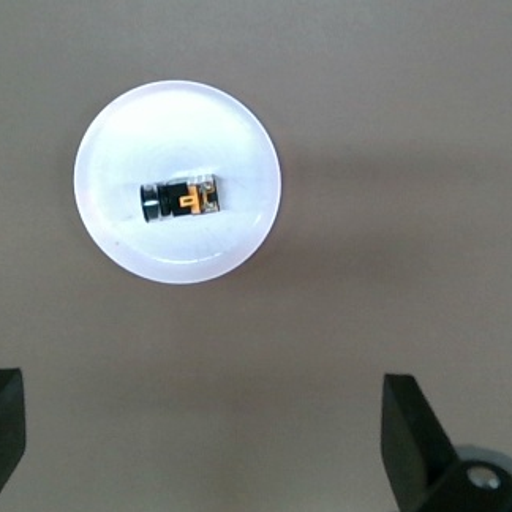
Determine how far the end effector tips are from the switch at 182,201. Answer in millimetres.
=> 368 millimetres
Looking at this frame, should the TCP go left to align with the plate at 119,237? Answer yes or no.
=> yes
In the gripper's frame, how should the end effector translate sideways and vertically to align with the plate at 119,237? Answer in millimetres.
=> left: 106 millimetres and down: 53 millimetres
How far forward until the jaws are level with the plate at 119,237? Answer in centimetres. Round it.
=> 40 centimetres
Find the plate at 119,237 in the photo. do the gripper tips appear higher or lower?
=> lower
